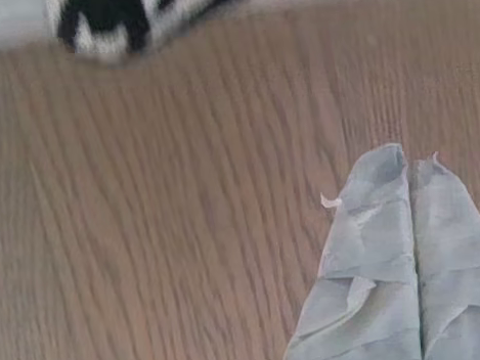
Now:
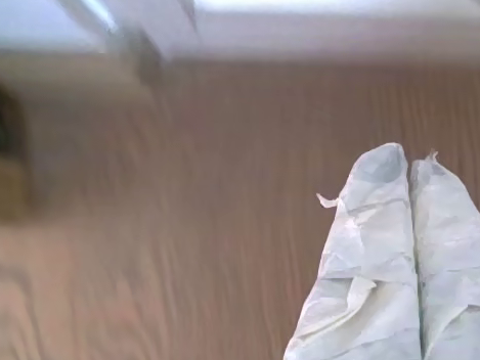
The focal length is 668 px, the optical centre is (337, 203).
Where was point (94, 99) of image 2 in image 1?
out of view
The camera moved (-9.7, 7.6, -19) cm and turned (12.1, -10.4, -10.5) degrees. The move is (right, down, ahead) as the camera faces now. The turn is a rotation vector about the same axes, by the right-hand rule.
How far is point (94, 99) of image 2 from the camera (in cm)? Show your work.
In image 1: out of view, so can't triangulate
Depth ~ 46.4 cm
